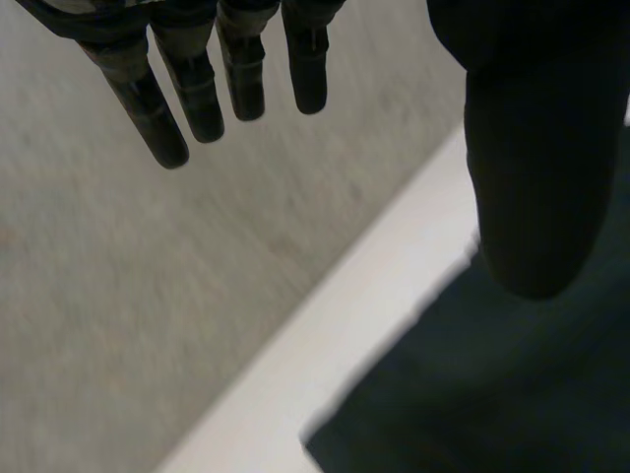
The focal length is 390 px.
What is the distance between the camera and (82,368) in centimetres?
57.3

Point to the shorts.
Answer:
(491, 394)

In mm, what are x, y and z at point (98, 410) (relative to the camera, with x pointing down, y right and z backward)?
(258, -329, -580)

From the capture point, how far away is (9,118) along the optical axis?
546mm

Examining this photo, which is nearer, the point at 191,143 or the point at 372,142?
the point at 191,143

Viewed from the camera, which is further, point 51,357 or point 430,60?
point 430,60

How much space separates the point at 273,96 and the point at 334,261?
324 mm

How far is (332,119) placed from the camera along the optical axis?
74.3 centimetres

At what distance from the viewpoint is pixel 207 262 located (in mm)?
647

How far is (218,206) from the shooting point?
0.656 m

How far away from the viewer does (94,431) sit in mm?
576

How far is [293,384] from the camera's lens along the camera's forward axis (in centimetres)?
51.4

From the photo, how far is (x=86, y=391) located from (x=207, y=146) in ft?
1.394

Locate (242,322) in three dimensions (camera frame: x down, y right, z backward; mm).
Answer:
(143, -126, -667)

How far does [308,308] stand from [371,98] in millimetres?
438

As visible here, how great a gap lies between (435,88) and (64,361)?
0.859 meters

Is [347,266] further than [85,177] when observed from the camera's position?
Yes

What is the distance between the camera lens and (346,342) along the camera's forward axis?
1.661 feet
